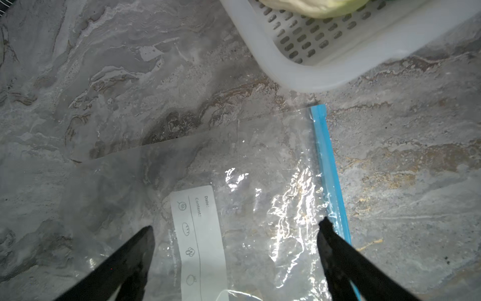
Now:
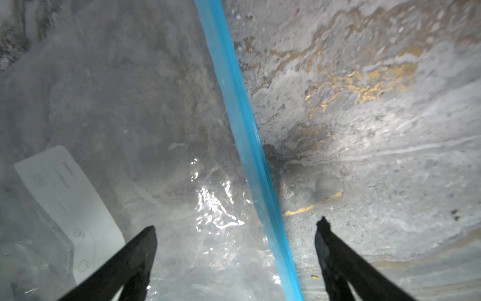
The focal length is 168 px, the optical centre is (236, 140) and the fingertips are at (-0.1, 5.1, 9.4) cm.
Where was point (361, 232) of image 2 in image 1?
[395, 269]
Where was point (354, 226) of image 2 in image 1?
[390, 264]
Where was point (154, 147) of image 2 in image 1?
[263, 195]
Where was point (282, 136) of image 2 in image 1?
[348, 200]
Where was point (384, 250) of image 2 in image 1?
[411, 284]
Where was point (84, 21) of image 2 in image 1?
[243, 122]
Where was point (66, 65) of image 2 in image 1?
[220, 139]
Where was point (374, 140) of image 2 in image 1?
[398, 209]
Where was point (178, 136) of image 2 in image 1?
[282, 190]
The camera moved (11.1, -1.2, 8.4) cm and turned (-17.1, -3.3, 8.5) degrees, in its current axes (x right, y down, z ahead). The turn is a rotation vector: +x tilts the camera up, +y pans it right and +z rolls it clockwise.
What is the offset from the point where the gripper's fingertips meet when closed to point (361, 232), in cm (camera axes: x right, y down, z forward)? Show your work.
In image 1: (395, 269)
Lens distortion: small, but non-square pixels can throw off triangulation
Depth by eye ≈ 11.0 cm
Right of the camera ≈ 8.2 cm
Down from the camera ≈ 5.6 cm
Offset = (right, down, depth) − fingertips = (8.2, 5.6, 11.0) − (-0.1, 5.1, 9.4) = (8.3, 0.5, 1.6) cm
Between the fingers? no
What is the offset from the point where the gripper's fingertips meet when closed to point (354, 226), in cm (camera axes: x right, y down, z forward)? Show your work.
In image 1: (390, 264)
Lens distortion: small, but non-square pixels can throw off triangulation
Depth by eye ≈ 11.0 cm
Right of the camera ≈ 7.7 cm
Down from the camera ≈ 5.2 cm
Offset = (right, down, depth) − fingertips = (7.7, 5.2, 11.0) − (-0.1, 5.1, 9.4) = (7.8, 0.1, 1.6) cm
Between the fingers? no
